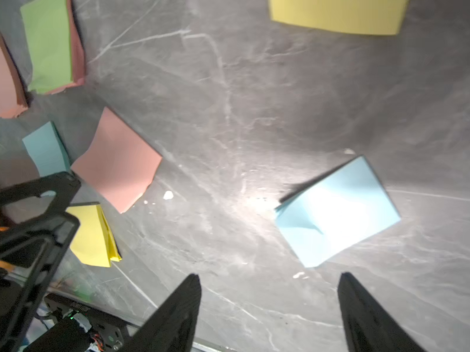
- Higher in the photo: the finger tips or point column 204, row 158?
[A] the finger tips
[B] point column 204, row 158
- B
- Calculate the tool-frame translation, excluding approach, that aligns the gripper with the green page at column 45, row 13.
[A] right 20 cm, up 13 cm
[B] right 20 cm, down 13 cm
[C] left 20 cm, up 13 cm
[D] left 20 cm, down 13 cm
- C
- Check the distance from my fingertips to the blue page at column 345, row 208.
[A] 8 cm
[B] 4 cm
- A
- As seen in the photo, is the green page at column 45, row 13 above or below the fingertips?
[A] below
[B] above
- B
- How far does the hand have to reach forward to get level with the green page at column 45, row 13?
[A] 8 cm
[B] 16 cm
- B
